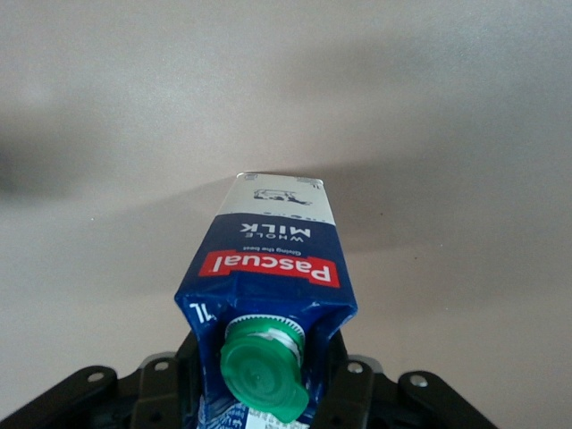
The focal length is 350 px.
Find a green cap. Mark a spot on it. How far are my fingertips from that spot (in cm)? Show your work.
Where the fingertips would meet: pixel (267, 349), depth ≈ 16.4 cm
Green cap: pixel (261, 353), depth ≈ 12.0 cm
Forward = object depth - fingertip depth = 12.0 - 16.4 = -4.4 cm
Right of the fingertips ≈ 0.1 cm
Down from the fingertips ≈ -1.5 cm
Total distance = sqrt(forward^2 + right^2 + down^2) = sqrt((-4.4)^2 + 0.1^2 + (-1.5)^2) = 4.6 cm
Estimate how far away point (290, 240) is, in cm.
17.1
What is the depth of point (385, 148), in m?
0.296
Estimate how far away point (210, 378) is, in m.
0.133
